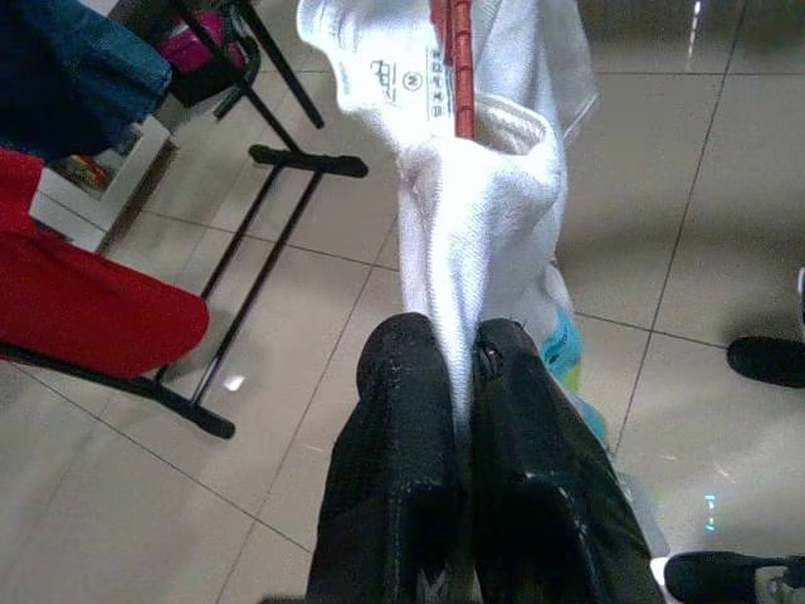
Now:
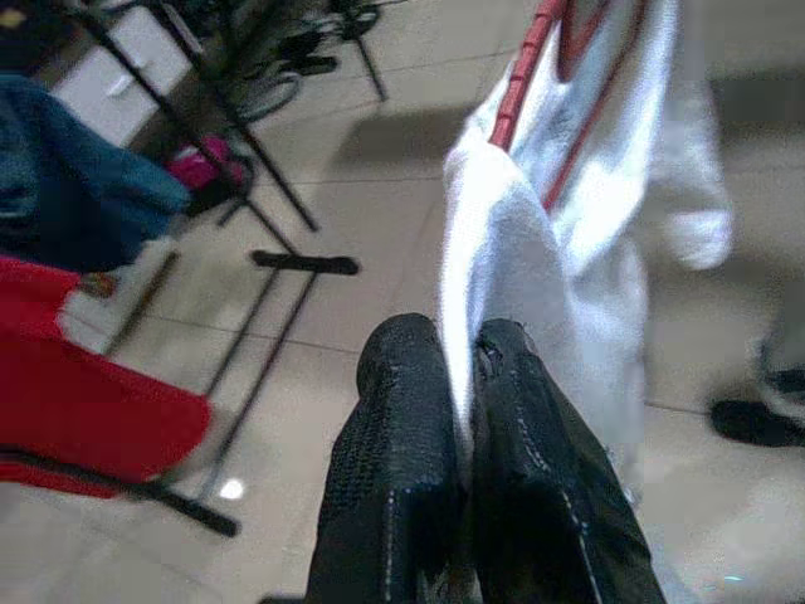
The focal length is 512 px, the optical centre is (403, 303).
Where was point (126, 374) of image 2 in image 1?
[115, 273]
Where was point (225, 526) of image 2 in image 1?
[223, 428]
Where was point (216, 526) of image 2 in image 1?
[214, 428]
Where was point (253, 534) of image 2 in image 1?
[252, 436]
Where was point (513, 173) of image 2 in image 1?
on the gripper
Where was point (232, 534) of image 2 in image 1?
[230, 435]
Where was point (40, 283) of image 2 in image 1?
[5, 166]
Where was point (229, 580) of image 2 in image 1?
[224, 479]
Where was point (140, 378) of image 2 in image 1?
[128, 276]
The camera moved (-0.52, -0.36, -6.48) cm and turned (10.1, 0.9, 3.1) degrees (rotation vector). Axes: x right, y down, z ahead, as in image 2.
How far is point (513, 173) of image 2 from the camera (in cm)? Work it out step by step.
Match in image 1: it moves with the camera, so can't triangulate
Depth by eye: about 8.8 cm
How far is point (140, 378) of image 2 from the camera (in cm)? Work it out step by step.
Match in image 1: (128, 276)
Lens distortion: small
Without the rotation = (128, 276) rotated by (-10.1, -0.9, -3.1) degrees = (116, 382)
Shift in x = 116 - 140 = -24 px
Pixels from centre = 116 - 403 = -287 px
Depth = (focal length * move right - pixels from centre * move ahead) / shift = (512 * (-0.52) - (-287) * (-6.48)) / (-24) = (-266.24 - 1859.76) / (-24) = -2126 / (-24) = 88.6 cm
